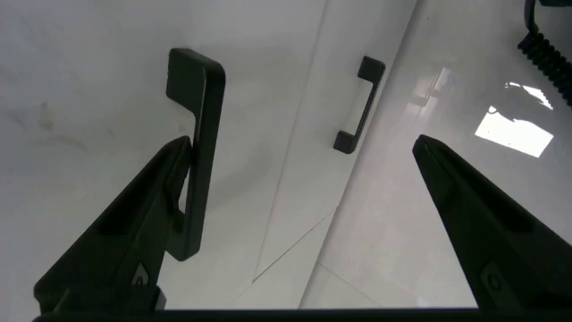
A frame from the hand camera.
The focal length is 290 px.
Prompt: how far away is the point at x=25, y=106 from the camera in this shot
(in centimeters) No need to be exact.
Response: 8 cm

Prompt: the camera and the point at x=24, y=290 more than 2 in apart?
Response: yes

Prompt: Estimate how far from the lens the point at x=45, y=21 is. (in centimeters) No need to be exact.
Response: 8 cm

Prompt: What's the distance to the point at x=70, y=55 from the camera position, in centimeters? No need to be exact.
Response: 9 cm

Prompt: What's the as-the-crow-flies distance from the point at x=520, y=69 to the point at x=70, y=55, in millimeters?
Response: 462 mm

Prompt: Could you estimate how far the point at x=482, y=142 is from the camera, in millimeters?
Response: 408 mm

